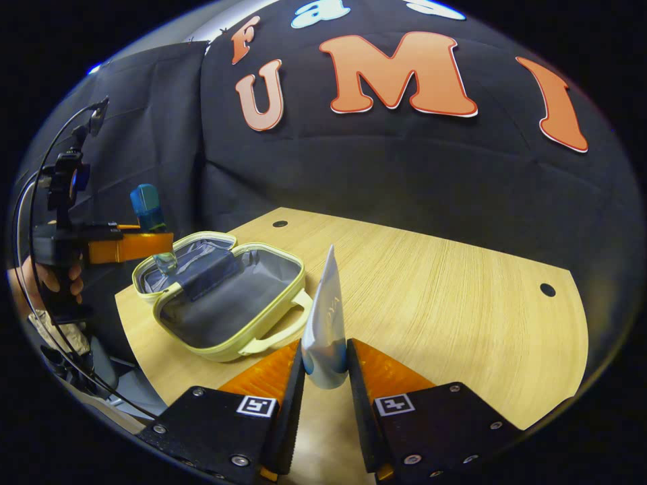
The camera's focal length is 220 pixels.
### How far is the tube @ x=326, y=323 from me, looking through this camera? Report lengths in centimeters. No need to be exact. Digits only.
12

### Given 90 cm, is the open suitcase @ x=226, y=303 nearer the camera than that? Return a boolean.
True

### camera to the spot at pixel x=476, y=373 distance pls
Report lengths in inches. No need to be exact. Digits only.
8

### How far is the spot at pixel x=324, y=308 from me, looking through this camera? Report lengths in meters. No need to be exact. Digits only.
0.12

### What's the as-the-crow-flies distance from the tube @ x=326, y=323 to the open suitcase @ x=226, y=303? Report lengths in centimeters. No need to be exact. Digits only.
36

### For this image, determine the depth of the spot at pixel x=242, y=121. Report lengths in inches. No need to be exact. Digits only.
27

